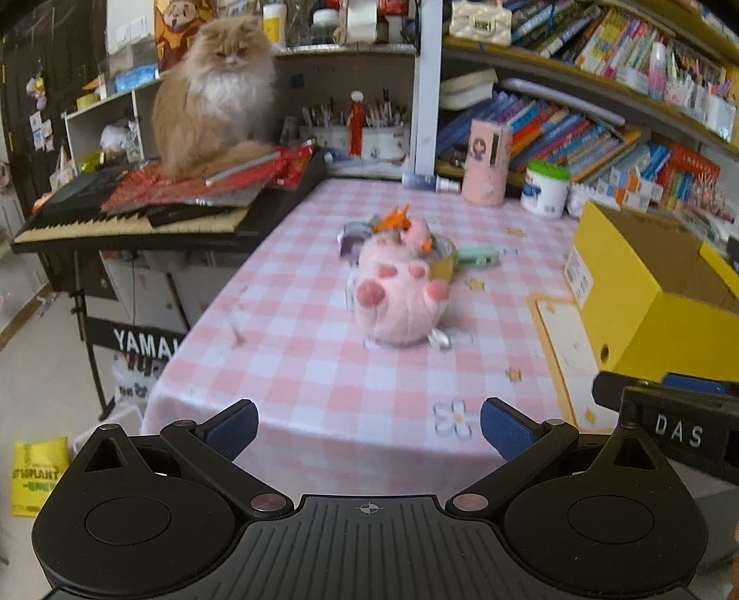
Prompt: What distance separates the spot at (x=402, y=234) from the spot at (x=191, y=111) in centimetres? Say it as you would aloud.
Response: forty-nine centimetres

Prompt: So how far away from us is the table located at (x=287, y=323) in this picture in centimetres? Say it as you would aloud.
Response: thirty-four centimetres

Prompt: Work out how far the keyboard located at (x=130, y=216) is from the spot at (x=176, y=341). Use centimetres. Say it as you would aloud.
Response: forty-one centimetres

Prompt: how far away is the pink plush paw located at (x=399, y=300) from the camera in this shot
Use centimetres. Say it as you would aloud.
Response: twenty-eight centimetres

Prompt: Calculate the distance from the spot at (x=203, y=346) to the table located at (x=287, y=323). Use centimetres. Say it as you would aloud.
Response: nine centimetres

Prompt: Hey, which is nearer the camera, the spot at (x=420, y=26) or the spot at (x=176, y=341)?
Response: the spot at (x=420, y=26)

